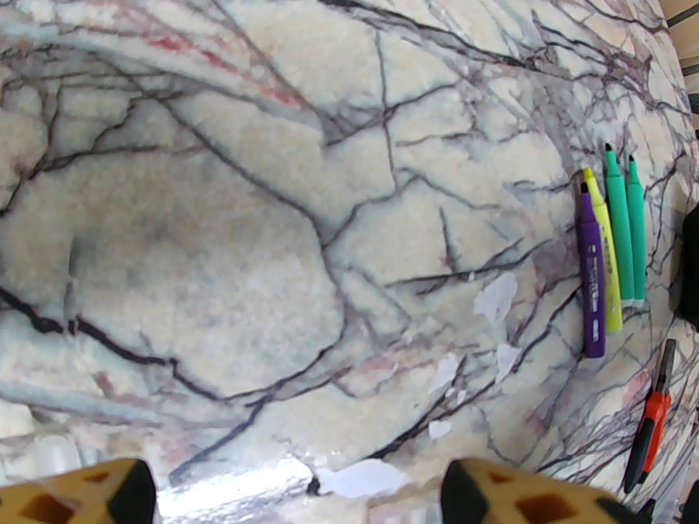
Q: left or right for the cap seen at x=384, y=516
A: right
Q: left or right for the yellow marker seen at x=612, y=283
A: right
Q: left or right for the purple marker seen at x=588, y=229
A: right
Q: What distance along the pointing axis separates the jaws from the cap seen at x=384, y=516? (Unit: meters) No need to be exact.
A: 0.05m
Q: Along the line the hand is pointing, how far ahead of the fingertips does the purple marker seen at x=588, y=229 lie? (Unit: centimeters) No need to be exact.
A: 16cm
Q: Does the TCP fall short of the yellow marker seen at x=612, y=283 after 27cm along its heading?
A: nope
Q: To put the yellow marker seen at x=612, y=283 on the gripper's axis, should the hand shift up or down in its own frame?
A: down
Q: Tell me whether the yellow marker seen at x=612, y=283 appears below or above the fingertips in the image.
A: above
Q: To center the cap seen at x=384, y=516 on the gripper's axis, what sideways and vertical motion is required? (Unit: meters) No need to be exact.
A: 0.05m right, then 0.11m down
